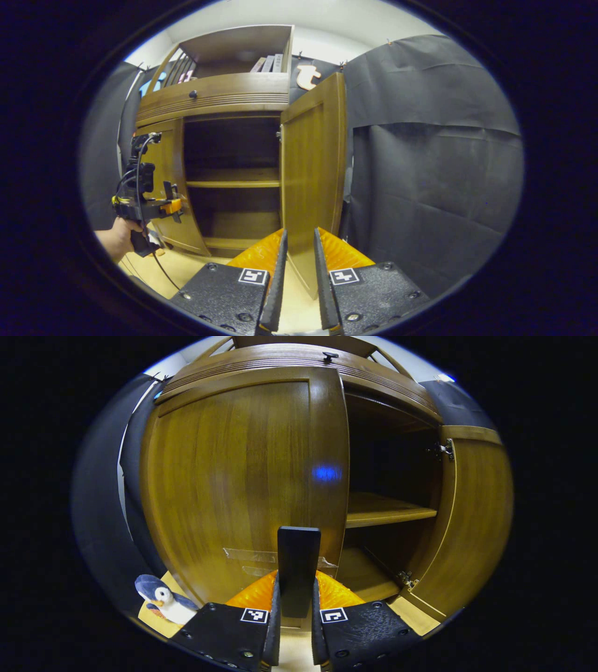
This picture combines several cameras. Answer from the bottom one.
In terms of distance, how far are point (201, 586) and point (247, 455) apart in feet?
0.77

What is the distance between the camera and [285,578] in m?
0.11

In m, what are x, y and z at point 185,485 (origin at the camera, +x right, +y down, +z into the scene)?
(-0.122, -0.025, 0.127)

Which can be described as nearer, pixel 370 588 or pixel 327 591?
pixel 327 591

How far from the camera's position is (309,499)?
0.14 m

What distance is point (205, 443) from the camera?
11.7 cm

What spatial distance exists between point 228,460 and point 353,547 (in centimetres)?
58.3

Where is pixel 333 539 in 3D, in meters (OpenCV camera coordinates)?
(0.037, 0.040, 0.148)

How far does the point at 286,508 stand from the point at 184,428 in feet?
0.51

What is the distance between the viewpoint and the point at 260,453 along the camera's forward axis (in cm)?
12.6

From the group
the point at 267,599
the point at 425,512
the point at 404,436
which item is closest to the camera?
the point at 267,599

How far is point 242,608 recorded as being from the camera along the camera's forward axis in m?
0.07

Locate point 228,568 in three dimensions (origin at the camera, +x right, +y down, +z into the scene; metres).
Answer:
(-0.089, 0.091, 0.160)

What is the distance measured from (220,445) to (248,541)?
116mm

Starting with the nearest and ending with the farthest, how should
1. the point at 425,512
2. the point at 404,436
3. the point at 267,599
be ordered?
1. the point at 267,599
2. the point at 425,512
3. the point at 404,436

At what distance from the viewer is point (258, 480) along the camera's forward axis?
13.2cm

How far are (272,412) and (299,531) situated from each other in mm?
123

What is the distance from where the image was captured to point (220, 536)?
0.15 m

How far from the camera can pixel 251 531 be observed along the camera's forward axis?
14.7cm

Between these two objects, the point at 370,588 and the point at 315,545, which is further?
the point at 370,588

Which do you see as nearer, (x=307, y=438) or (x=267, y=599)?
(x=267, y=599)

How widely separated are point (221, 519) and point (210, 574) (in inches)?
4.16

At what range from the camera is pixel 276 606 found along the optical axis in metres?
0.08
